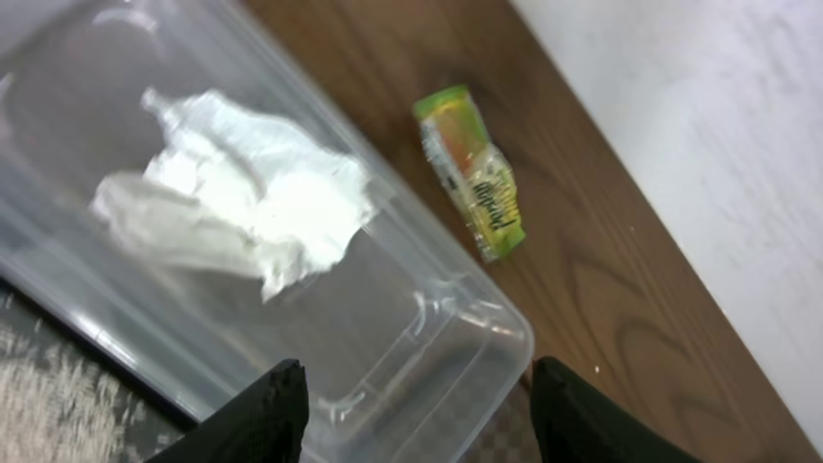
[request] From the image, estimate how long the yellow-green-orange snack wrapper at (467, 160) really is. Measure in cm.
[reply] 13.1 cm
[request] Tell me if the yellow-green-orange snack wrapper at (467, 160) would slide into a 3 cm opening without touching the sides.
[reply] no
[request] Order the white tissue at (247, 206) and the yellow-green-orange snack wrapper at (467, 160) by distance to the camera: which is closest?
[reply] the white tissue
